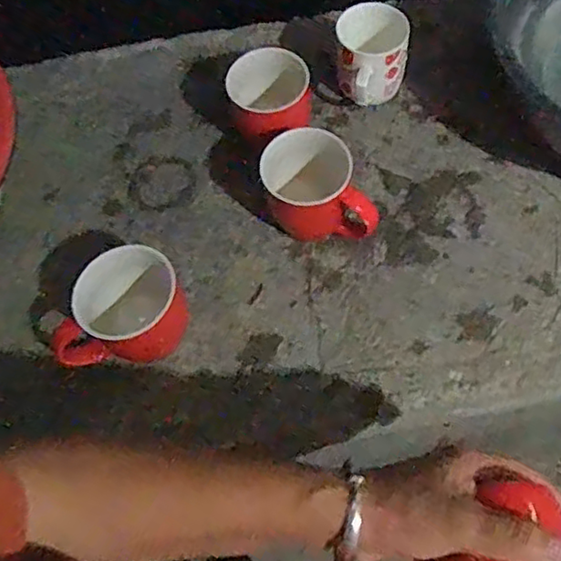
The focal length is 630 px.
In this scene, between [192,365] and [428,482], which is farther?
[192,365]

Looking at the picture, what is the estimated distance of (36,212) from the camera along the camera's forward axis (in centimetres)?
66.1

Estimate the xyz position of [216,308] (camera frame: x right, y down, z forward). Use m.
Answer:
(-0.057, 0.024, 0.592)

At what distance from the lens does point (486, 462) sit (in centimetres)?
37.9

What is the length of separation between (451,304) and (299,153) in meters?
0.195

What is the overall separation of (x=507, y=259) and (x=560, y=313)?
66 millimetres

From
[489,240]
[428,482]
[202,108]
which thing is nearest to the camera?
[428,482]

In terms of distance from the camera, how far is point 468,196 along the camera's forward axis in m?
0.613

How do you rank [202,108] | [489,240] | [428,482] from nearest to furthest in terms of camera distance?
[428,482] → [489,240] → [202,108]

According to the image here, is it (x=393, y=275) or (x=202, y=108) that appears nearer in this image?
(x=393, y=275)

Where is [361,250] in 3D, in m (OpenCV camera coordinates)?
(0.077, -0.029, 0.596)

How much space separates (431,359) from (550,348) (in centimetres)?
10.2

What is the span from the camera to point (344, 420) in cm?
54.3

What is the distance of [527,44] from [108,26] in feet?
1.564

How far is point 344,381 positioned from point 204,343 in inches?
5.03

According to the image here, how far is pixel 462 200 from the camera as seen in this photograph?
0.612m

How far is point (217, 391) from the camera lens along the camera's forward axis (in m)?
0.565

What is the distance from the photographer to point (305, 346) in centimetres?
57.2

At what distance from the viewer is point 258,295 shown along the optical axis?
1.946ft

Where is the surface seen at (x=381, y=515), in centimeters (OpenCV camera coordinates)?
(5.4, 12.2, 35.2)

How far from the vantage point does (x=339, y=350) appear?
0.563 meters

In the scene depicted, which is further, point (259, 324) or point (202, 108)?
point (202, 108)

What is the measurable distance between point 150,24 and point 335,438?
1.701ft
